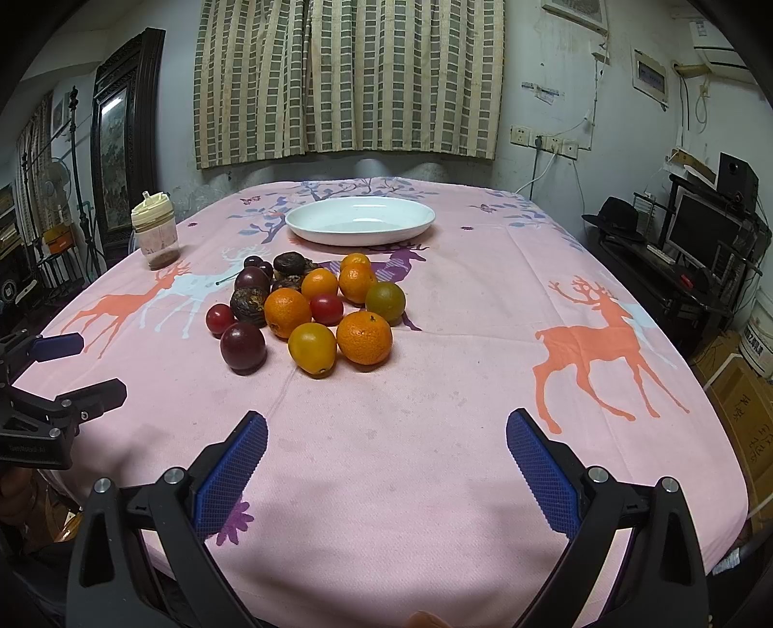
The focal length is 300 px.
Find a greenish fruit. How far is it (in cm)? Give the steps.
Pixel: (385, 302)
Edges: (368, 289), (404, 312)
Span in the image = sqrt((404 - 368)^2 + (312 - 289)^2) = 43 px
Real span ≈ 3.9 cm
Depth = focal length * real span / span in the image = 300 * 3.9 / 43 = 27.2 cm
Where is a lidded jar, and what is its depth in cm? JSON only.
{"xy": [155, 231], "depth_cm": 36.1}
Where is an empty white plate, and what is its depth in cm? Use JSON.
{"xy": [360, 221], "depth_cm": 52.7}
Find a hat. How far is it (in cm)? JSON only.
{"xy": [616, 218], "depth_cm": 92.9}
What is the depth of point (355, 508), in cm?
13.9
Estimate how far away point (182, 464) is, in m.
0.148
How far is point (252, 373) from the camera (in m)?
0.222
